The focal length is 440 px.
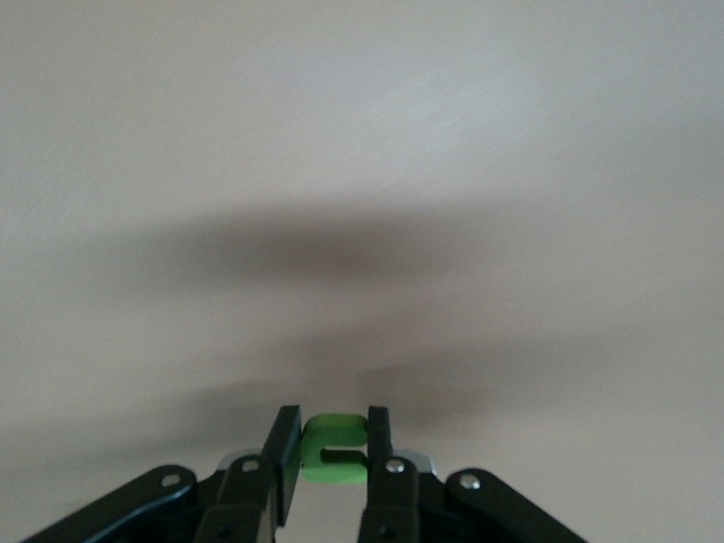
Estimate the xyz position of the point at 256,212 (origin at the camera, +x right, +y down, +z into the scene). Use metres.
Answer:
(-0.043, -0.024, 0.173)

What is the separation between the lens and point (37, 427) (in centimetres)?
19.3

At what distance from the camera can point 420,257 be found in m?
0.175

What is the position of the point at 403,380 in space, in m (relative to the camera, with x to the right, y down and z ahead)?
(0.016, 0.046, 0.186)

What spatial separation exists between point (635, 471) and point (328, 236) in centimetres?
17.0

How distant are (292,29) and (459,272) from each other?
11.1 centimetres

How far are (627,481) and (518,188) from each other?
5.53 inches

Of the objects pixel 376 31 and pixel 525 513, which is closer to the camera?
pixel 525 513

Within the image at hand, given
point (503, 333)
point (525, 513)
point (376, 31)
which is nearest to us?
point (525, 513)

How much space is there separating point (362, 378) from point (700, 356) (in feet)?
0.466

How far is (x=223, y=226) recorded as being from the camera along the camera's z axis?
6.85 inches

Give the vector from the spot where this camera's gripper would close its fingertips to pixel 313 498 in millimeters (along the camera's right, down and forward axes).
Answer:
(-12, 43, 35)

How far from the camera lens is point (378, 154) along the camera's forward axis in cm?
16.8

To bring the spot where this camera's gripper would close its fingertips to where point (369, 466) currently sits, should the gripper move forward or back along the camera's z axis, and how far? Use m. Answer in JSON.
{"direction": "back", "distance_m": 0.041}

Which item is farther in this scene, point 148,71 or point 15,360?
point 15,360

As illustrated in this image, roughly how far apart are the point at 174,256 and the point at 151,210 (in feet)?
0.065

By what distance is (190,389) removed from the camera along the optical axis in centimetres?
18.9

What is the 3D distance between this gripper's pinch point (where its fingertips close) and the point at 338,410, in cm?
2.5

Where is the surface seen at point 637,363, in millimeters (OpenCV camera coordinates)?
(115, 38, 182)

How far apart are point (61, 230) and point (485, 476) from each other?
0.591 feet

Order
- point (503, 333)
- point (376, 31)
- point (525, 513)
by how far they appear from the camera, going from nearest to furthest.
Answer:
point (525, 513) < point (376, 31) < point (503, 333)

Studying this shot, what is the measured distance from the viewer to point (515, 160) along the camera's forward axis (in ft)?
0.548

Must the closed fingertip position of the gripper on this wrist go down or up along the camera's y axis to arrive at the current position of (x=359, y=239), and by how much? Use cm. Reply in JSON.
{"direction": "up", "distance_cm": 7.3}

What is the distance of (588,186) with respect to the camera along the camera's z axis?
0.553ft

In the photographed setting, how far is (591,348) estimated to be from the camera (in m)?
0.182

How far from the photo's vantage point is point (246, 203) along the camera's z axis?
17.2 centimetres
